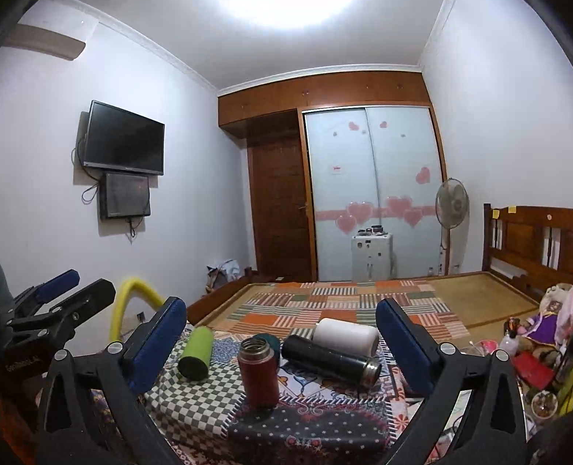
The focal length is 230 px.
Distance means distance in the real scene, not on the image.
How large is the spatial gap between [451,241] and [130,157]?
286.1 centimetres

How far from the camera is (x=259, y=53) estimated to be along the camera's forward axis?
173.9 centimetres

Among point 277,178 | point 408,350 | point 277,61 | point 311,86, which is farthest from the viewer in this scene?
point 277,178

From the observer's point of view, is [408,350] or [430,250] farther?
[430,250]

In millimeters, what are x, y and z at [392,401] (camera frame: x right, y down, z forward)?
(184, 285, 274)

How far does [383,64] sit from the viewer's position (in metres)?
1.901

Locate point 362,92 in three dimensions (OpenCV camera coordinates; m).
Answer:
(0.843, -1.546, 2.062)

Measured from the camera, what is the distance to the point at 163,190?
1624mm

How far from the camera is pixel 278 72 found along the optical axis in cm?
217.3

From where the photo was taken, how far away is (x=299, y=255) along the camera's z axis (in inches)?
120.23

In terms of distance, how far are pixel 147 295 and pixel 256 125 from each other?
2.316 metres

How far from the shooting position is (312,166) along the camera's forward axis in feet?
7.712

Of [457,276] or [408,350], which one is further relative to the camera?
[457,276]

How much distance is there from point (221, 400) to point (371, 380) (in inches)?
10.60

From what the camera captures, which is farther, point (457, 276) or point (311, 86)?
point (311, 86)

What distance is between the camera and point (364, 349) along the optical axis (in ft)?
1.256

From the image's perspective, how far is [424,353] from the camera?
7.0cm

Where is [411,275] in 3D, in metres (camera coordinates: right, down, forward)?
(1.342, 0.449, 2.136)

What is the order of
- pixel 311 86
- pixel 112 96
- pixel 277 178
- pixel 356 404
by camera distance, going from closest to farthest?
pixel 356 404 → pixel 112 96 → pixel 311 86 → pixel 277 178

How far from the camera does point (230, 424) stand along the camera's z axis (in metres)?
0.256

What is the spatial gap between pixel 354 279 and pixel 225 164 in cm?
202.7

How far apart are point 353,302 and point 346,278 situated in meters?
1.193

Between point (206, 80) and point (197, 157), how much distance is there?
1.017m
